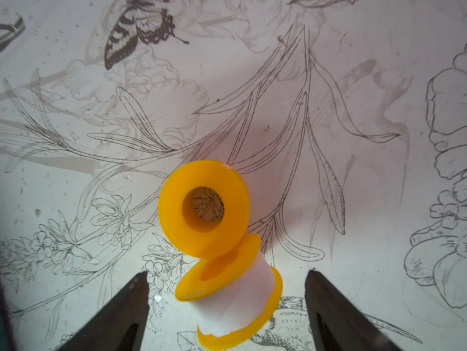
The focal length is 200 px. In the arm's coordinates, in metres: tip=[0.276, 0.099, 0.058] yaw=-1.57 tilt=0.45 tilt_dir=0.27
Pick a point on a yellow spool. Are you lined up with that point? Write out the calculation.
Yellow spool: at (203, 239)
Spot straight below the gripper: (228, 284)
Error right in the image ≈ -0.019 m
Error up in the image ≈ 0.011 m
Image right, in the arm's axes = (cos(yaw), sin(yaw)) = (cos(-1.57), sin(-1.57)) = (0.001, -1.000)
Image up, in the arm's axes = (-sin(yaw), cos(yaw)) = (1.000, 0.001)
Move = error right · image right + error up · image up = -0.019 · (0.001, -1.000) + 0.011 · (1.000, 0.001) = (0.011, 0.019) m
Target = tip + move = (0.276, 0.099) + (0.011, 0.019) = (0.287, 0.118) m
Length of the move = √(0.011² + 0.019²) = 0.022 m
Lined up (within 0.02 m)? 0.022 ≥ 0.02, so no
